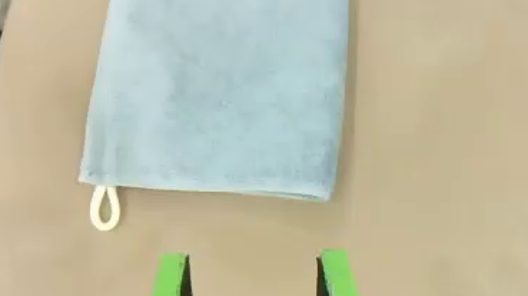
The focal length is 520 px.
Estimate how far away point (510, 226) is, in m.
0.335
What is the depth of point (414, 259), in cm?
33.3
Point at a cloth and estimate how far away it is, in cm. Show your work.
Position in the image: (219, 95)
Endpoints: (110, 1), (346, 12)
Span in the image = sqrt((346 - 110)^2 + (12 - 1)^2) = 236 px
Physical span ≈ 18.1 cm
Distance = focal length * physical span / span in the image = 520 * 18.1 / 236 = 39.9 cm
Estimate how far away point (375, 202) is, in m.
0.343
